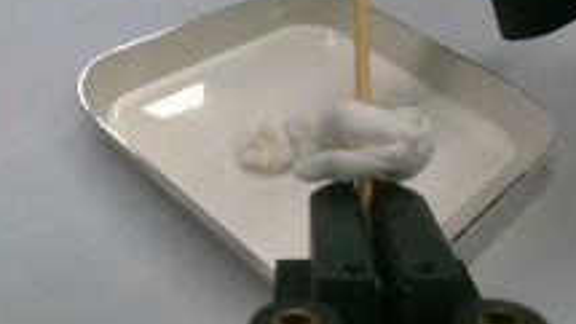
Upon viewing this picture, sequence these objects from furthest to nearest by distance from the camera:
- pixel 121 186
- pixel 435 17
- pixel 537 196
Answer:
pixel 435 17 → pixel 537 196 → pixel 121 186

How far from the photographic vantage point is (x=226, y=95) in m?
0.253

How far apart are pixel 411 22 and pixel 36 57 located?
193mm

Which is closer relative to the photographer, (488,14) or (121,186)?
(121,186)

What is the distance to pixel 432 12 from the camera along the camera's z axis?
0.338 meters

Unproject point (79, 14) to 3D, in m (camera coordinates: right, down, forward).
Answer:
(-0.102, -0.072, 0.291)

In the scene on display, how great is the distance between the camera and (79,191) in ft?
0.675

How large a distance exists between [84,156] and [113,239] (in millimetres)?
43

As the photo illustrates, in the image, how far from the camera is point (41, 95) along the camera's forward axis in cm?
24.2

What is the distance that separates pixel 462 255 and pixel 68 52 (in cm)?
19.1

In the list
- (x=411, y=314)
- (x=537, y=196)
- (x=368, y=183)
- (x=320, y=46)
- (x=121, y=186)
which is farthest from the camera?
(x=320, y=46)

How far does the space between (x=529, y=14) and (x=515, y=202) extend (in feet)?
0.324

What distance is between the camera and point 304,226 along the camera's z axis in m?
0.202

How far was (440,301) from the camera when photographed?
73 millimetres

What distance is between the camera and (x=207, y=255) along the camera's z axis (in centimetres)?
19.1

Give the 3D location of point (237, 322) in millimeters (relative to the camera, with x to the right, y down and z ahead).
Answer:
(-15, 48, 173)

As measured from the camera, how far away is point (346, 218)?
91 millimetres

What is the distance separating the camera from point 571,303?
0.192 m

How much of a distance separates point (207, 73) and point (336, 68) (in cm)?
6.0

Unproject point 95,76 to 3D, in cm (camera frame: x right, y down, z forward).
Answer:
(-7.4, -3.3, 22.8)

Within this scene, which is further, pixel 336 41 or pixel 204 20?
pixel 336 41

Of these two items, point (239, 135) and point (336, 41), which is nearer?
point (239, 135)
